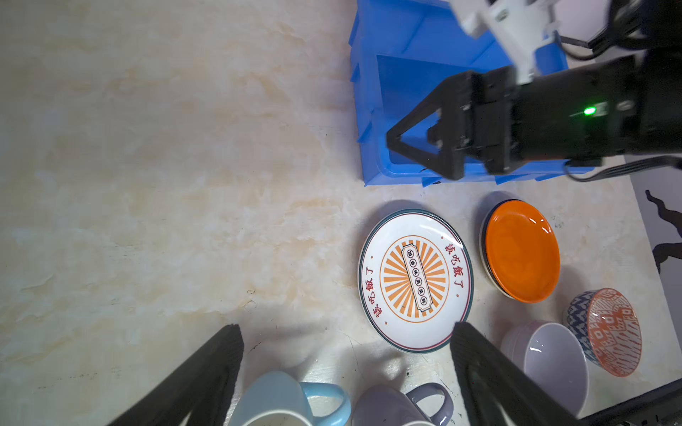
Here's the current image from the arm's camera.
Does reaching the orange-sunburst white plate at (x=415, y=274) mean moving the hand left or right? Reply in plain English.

To center on the orange-sunburst white plate, the arm must translate right.

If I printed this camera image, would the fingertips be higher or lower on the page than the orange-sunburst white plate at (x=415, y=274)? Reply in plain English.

The fingertips are lower in the camera image.

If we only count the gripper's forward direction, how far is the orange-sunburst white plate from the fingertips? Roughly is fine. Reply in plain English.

To be level with the orange-sunburst white plate, the gripper must still advance 8 inches.

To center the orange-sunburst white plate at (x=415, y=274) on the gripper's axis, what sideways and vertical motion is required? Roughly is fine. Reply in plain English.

Aligning the claw with the orange-sunburst white plate at (x=415, y=274) in the end effector's frame takes 4 inches right and 6 inches down.

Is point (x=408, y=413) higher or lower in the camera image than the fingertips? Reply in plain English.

Point (x=408, y=413) is lower in the camera image.

